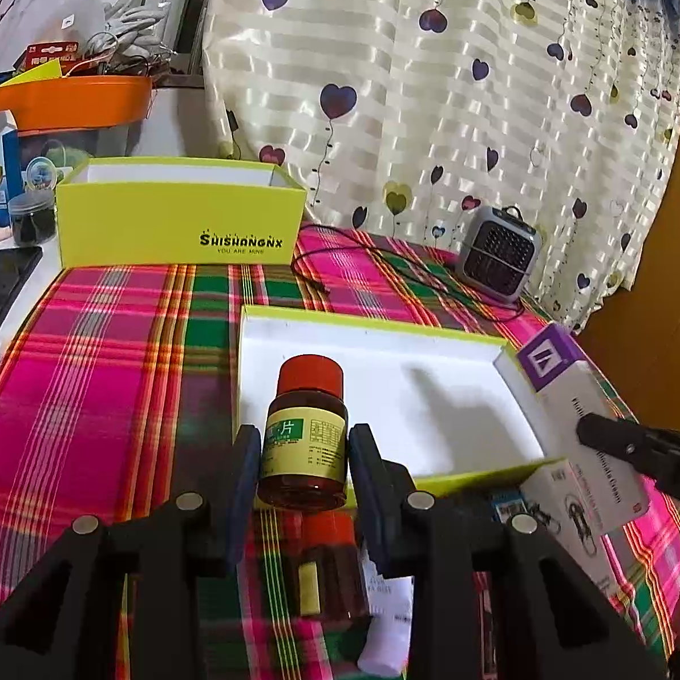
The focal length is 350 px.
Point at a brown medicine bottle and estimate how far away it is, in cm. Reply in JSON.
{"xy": [303, 463], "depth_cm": 10.6}
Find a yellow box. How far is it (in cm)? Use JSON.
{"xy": [122, 210], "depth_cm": 30.4}
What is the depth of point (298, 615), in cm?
13.9
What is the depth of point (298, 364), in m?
0.14
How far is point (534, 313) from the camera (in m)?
0.52
